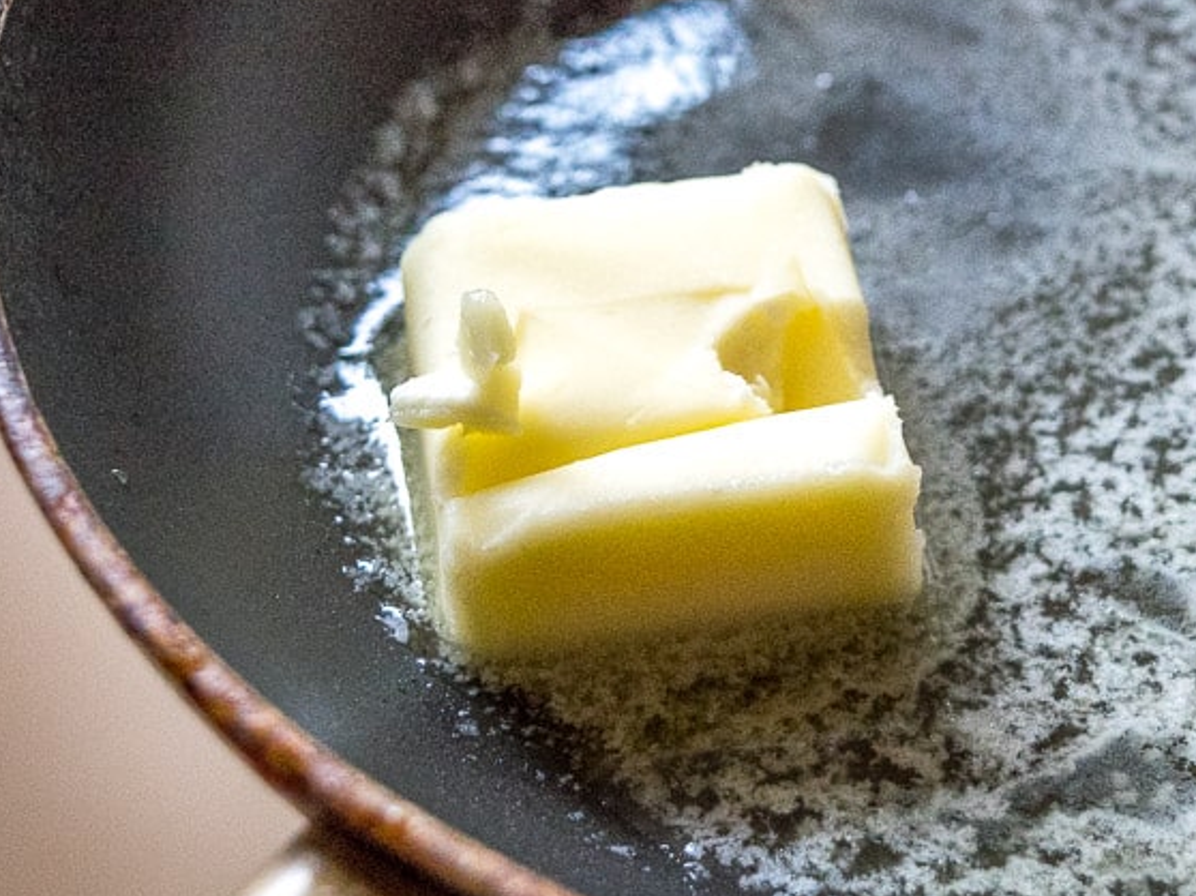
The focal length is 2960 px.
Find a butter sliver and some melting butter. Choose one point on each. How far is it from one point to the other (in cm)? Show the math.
Butter sliver: pixel (686, 536), depth: about 22.8 cm
Melting butter: pixel (650, 412), depth: about 23.3 cm
Offset across the image: about 1.0 cm
Depth offset = 23.3 - 22.8 = 0.5 cm
Total distance = sqrt(offset across the image^2 + depth offset^2) = sqrt(1.0^2 + 0.5^2) = 1.1 cm
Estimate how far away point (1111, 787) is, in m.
0.231
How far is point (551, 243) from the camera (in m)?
0.246
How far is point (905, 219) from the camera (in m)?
0.275
